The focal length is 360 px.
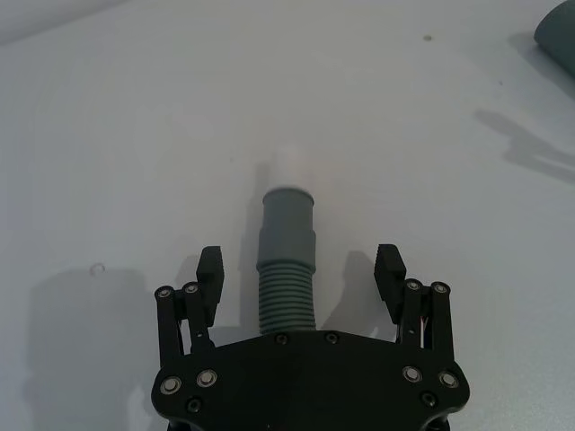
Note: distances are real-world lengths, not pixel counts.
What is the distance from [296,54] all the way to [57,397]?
0.224m

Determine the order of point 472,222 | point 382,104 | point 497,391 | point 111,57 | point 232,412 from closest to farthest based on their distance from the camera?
point 232,412 < point 497,391 < point 472,222 < point 382,104 < point 111,57

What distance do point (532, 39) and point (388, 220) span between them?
6.20 inches

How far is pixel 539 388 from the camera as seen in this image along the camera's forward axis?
0.452ft

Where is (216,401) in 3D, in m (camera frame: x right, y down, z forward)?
(-0.018, 0.047, 0.090)

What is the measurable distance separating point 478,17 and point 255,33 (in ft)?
0.478

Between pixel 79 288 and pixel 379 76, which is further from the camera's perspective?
pixel 379 76

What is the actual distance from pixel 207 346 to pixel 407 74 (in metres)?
0.186

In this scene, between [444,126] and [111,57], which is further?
[111,57]

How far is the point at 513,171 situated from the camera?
0.576ft

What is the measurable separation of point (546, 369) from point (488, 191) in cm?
8.0

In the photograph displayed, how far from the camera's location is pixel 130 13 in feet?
0.855

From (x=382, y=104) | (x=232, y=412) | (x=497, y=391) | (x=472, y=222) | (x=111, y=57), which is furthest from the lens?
(x=111, y=57)

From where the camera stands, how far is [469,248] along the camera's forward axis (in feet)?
0.529

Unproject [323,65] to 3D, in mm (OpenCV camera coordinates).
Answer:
(23, -94, 219)

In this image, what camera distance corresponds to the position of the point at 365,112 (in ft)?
0.655

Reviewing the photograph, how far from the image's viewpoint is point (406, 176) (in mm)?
180

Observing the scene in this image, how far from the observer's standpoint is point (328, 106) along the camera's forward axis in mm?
204

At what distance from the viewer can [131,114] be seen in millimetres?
220

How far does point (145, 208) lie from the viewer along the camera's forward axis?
0.191m

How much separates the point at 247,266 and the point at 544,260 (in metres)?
0.136

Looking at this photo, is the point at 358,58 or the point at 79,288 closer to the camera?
the point at 79,288

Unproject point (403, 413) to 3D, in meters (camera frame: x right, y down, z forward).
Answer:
(0.029, 0.049, 0.088)
